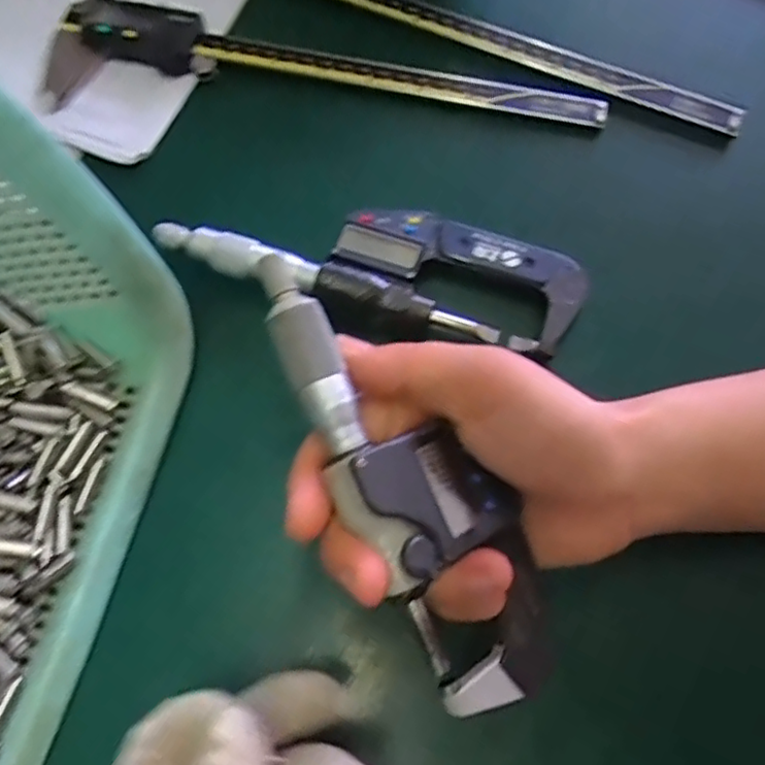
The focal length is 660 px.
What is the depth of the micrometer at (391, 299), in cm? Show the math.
Endpoints: (156, 225), (557, 347)
Actual span ~ 18.5 cm
Span in pixels = sqrt((557 - 156)**2 + (347 - 225)**2) = 419 px
Depth = focal length * actual span / span in pixels = 660 * 18.5 / 419 = 29.1 cm
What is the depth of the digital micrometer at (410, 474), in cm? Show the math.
Endpoints: (267, 253), (517, 701)
Actual span ~ 16.1 cm
Span in pixels = sqrt((517 - 267)**2 + (701 - 253)**2) = 513 px
Depth = focal length * actual span / span in pixels = 660 * 16.1 / 513 = 20.7 cm
